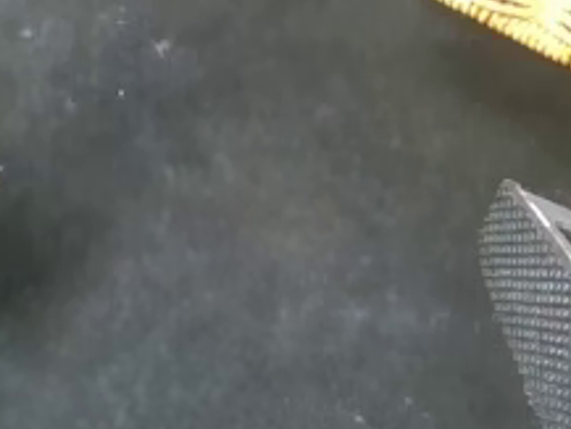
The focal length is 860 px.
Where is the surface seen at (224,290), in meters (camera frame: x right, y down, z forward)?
(-0.018, 0.023, 0.253)

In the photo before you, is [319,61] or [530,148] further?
[319,61]

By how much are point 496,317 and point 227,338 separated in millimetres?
72

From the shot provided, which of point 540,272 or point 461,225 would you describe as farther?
point 461,225

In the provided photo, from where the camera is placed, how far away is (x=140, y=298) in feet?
0.834

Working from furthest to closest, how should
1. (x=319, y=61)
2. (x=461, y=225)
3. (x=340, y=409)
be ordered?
(x=319, y=61) > (x=461, y=225) > (x=340, y=409)

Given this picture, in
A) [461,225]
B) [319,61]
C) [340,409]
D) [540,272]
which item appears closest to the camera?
[540,272]

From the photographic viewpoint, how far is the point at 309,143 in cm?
27.3

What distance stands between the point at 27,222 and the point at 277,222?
0.081 metres

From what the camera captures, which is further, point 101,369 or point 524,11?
point 524,11

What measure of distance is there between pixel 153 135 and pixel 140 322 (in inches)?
2.55

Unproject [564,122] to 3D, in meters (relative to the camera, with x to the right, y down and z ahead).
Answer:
(0.078, -0.026, 0.268)

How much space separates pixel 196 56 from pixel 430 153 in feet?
0.276

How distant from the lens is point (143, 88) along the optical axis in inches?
11.37

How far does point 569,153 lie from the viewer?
263 mm

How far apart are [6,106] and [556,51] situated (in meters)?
0.177

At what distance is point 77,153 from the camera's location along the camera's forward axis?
280mm

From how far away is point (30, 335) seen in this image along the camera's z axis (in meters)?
0.252

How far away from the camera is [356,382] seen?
0.238 metres

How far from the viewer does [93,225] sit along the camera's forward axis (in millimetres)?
267

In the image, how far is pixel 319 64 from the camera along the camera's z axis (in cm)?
28.6

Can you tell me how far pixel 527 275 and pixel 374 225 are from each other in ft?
0.449

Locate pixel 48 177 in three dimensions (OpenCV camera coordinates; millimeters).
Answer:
(-79, -12, 277)
